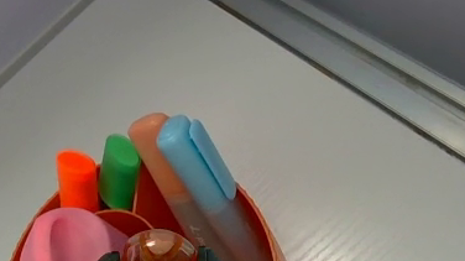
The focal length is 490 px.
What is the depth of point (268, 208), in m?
0.327
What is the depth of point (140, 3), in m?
0.457
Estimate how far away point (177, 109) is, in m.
0.388
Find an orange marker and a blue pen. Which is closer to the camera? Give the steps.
Orange marker: pixel (77, 170), depth ~ 24.5 cm
Blue pen: pixel (187, 145), depth ~ 20.6 cm
Depths: 20.6 < 24.5
Answer: blue pen
